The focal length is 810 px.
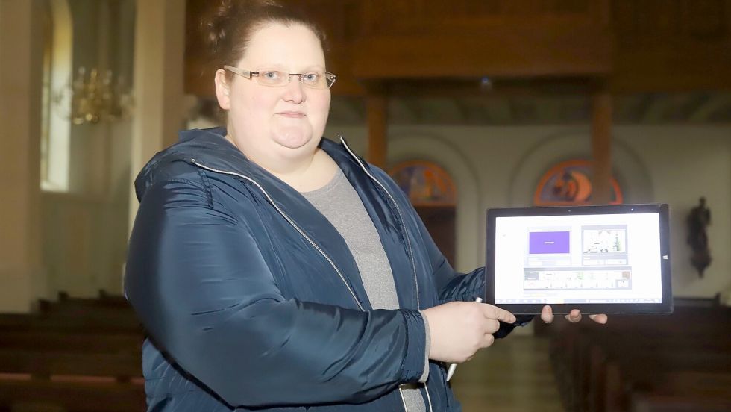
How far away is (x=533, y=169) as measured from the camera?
14171mm

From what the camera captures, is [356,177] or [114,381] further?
[114,381]

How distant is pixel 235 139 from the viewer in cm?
159

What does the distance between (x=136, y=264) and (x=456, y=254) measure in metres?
13.3

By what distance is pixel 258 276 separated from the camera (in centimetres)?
130

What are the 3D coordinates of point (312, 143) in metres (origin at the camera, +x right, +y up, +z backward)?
(-0.10, 0.12, -1.58)

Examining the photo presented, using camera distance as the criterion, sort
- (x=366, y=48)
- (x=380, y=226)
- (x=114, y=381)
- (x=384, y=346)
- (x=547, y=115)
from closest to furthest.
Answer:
1. (x=384, y=346)
2. (x=380, y=226)
3. (x=114, y=381)
4. (x=366, y=48)
5. (x=547, y=115)

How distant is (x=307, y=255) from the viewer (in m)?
1.43

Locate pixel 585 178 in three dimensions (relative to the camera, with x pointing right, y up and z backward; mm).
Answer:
(3845, 477, -14170)

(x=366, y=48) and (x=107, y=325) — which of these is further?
(x=366, y=48)

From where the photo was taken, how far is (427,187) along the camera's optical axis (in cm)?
1440

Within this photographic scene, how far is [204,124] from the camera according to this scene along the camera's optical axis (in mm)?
13244

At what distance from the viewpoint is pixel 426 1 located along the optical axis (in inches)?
336

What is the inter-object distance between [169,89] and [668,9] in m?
5.48

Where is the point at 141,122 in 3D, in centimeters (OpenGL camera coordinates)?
(-239, 89, -862)

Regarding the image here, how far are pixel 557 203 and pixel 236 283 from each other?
12929 mm

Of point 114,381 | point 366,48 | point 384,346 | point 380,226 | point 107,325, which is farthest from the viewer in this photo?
point 366,48

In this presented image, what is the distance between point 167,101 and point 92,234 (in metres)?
5.18

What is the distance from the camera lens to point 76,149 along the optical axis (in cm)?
1269

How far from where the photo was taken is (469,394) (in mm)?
8147

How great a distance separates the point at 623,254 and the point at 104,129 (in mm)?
12530

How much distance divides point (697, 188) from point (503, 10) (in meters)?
7.03

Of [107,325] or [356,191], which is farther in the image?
[107,325]
